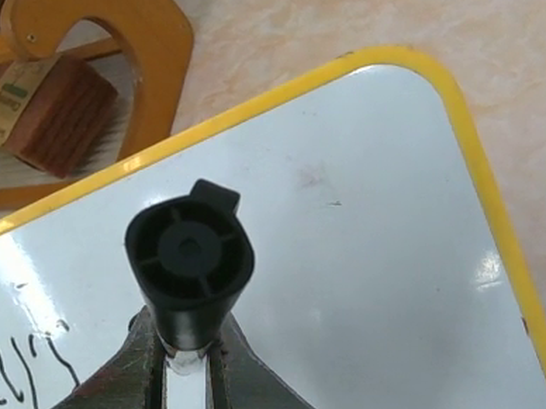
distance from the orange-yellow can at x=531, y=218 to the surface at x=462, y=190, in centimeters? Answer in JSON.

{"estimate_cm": null}

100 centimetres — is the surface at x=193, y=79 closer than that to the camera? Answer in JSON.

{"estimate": true}

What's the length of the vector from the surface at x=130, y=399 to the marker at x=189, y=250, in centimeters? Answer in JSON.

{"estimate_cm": 2.7}

